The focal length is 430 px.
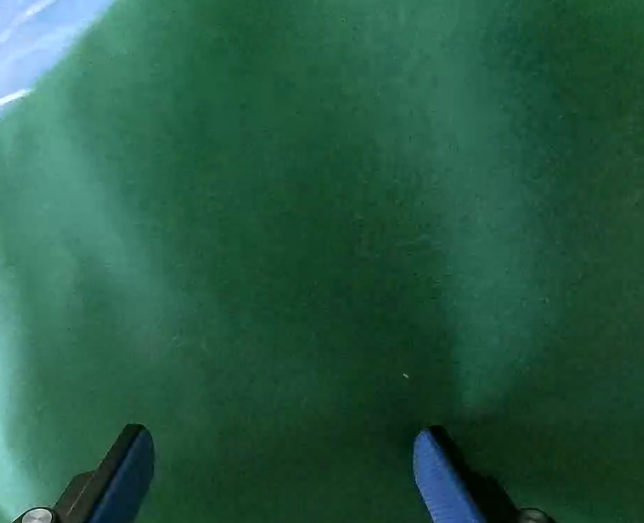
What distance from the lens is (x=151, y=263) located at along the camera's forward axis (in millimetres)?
121

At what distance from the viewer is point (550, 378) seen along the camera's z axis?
0.094m

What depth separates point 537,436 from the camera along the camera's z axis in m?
0.094

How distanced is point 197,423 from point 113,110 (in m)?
0.099

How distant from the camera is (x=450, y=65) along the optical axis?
0.321 ft

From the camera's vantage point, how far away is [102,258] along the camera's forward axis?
127mm

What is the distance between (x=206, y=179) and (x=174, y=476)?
3.48 inches

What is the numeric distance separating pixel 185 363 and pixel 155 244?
0.115 feet

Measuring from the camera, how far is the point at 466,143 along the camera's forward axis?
98 millimetres

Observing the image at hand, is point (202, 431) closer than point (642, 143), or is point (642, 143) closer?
point (642, 143)

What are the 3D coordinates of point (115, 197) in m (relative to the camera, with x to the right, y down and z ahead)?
(-0.061, -0.021, 0.124)

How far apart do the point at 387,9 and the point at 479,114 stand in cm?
3.6

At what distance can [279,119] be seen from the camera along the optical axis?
0.111 meters

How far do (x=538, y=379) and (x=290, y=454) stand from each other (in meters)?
0.067

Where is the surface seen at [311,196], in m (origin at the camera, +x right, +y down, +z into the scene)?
(-0.003, -0.016, 0.110)

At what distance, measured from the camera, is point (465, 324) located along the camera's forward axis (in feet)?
0.328

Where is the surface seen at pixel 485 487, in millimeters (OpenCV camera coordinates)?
(35, 46, 80)

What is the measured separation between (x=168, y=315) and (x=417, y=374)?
2.76 inches

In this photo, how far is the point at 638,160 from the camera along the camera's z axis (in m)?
0.086
